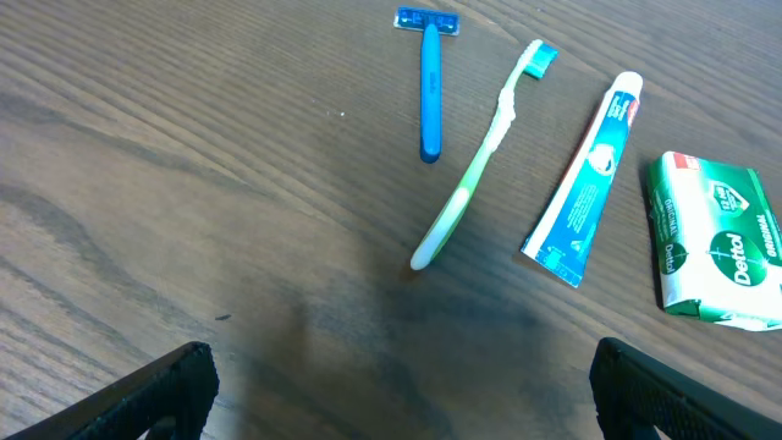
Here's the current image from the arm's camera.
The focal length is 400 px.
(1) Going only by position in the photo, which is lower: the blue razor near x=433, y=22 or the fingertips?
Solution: the fingertips
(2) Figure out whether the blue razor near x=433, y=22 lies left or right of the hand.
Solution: right
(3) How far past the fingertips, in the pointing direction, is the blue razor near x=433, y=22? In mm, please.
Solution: 215 mm
